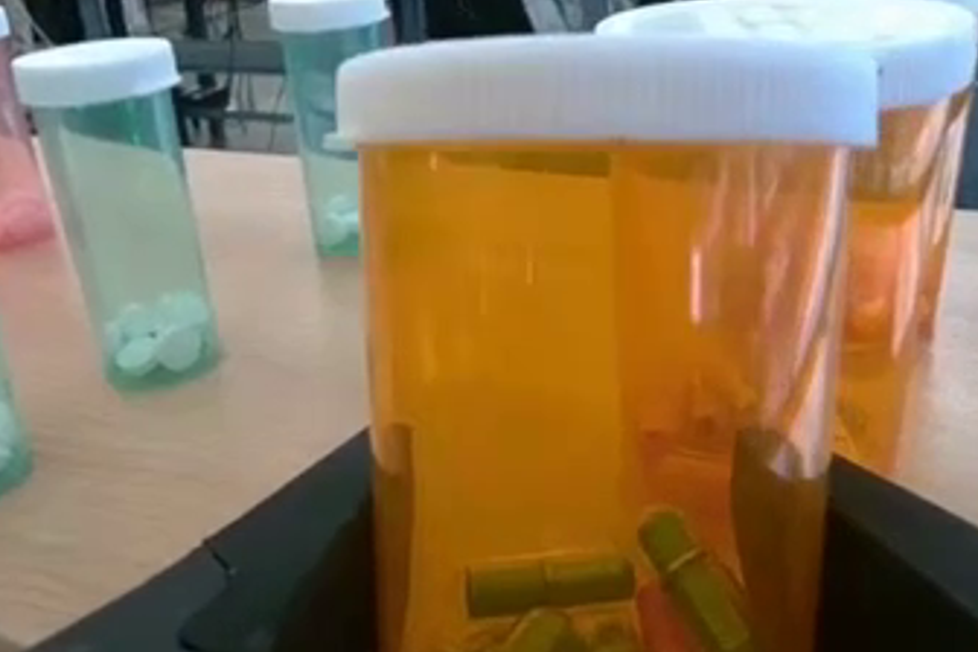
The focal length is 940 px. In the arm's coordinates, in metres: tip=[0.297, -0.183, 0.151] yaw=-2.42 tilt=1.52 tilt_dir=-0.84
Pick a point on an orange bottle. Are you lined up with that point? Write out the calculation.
Orange bottle: pixel (606, 435)
Spot straight below the gripper: (599, 623)
Error right in the picture ~ 0.001 m
Error up in the picture ~ -0.029 m (measured parallel to the ground, though from here the point appears above the landing spot)
Picture right, in the arm's axes = (cos(yaw), sin(yaw)) = (cos(-2.42), sin(-2.42)) = (-0.751, -0.661)
Picture up, in the arm's axes = (-sin(yaw), cos(yaw)) = (0.661, -0.751)
Move = error right * picture right + error up * picture up = 0.001 * (-0.751, -0.661) + (-0.029) * (0.661, -0.751) = (-0.020, 0.021) m
Goal = tip + move = (0.297, -0.183) + (-0.020, 0.021) = (0.277, -0.162) m
Distance to move = sqrt((-0.020)**2 + 0.021**2) = 0.029 m
Lined up (within 0.02 m)? 0.029 >= 0.02, so no
